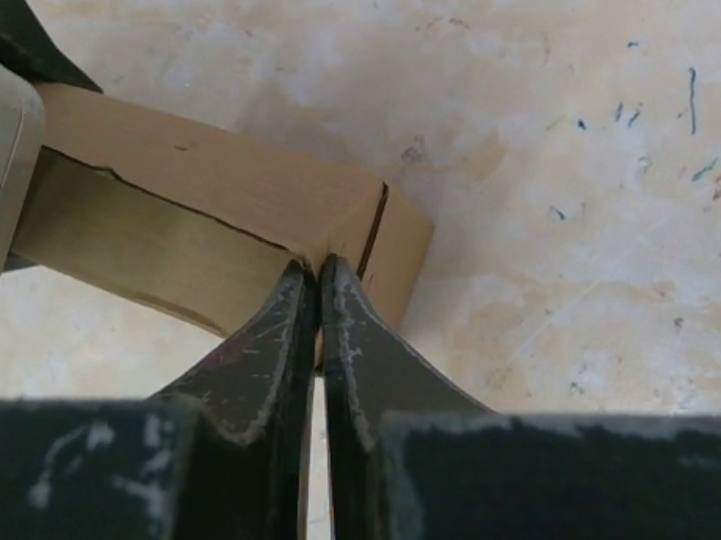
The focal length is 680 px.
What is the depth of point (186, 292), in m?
0.178
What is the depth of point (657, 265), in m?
0.237
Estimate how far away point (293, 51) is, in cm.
28.6
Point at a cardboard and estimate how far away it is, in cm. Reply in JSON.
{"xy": [173, 210], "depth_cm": 17.5}
